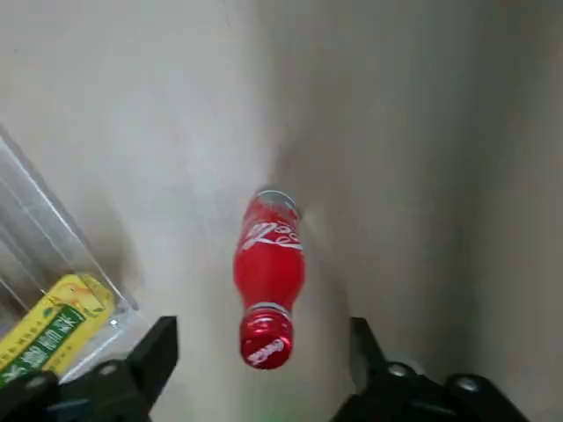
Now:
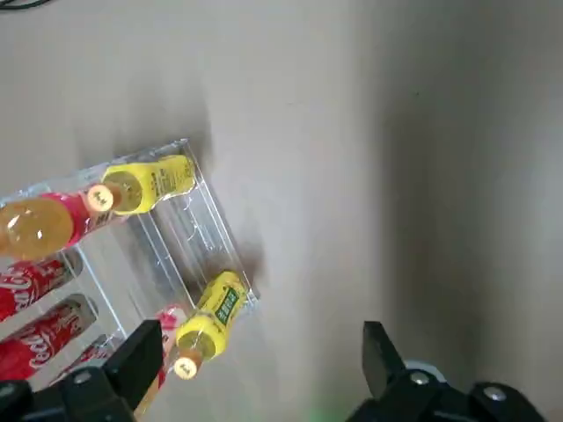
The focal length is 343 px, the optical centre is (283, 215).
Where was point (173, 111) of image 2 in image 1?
out of view
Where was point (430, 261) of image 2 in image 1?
[399, 226]
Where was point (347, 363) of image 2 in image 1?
[288, 383]
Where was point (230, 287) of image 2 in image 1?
[63, 306]
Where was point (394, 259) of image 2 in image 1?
[341, 229]
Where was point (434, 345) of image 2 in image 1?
[410, 347]
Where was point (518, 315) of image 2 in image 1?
[533, 292]
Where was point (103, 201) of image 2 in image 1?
out of view
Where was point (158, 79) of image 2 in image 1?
out of view
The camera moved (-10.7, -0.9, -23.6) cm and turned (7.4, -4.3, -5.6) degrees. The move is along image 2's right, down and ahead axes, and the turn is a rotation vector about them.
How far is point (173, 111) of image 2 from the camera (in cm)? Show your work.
In image 1: out of view, so can't triangulate
Estimated depth: about 55.2 cm
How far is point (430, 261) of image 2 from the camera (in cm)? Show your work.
In image 1: (399, 226)
Lens distortion: small
With the camera's turn undone = (399, 226) rotated by (-7.4, 4.3, 5.6) degrees = (427, 285)
Parallax in y = 285 - 261 = 24 px
Pixels from centre = 285 - 215 = 70 px
Depth = (focal length * move down - pixels from centre * move ahead) / parallax = (343 * (-0.9) - 70 * (-23.6)) / 24 = (-308.7 - (-1652)) / 24 = 1343.3 / 24 = 56.0 cm
